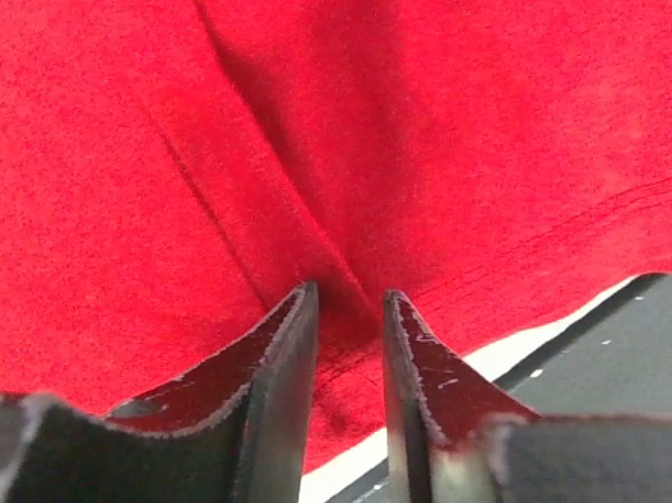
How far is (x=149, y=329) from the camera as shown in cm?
14.6

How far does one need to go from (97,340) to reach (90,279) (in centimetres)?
1.6

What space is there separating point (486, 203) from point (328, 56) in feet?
0.18

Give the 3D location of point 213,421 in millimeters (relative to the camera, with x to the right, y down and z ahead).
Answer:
(-14, 19, 68)

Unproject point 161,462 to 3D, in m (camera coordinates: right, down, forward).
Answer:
(-0.014, 0.018, 0.051)

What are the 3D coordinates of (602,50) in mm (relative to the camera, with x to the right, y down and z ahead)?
(66, -50, 140)

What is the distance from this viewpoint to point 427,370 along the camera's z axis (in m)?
0.09

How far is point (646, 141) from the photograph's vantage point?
0.15 metres

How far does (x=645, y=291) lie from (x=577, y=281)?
0.145 ft

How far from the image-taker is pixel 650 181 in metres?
0.16

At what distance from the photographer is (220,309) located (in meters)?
0.15

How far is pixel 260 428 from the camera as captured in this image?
0.09 metres

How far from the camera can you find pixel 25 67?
119 millimetres

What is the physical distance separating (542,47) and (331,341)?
9.2 cm

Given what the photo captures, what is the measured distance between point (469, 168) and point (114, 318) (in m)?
0.09

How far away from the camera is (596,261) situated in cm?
16.4

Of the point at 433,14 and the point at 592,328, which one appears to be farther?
the point at 592,328

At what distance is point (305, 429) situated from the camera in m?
0.14

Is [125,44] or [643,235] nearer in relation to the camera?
[125,44]

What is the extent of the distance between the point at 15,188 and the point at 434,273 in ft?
0.33

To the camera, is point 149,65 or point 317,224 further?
point 317,224

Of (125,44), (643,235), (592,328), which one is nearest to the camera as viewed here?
(125,44)

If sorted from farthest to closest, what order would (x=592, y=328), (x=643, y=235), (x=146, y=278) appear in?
(x=592, y=328)
(x=643, y=235)
(x=146, y=278)
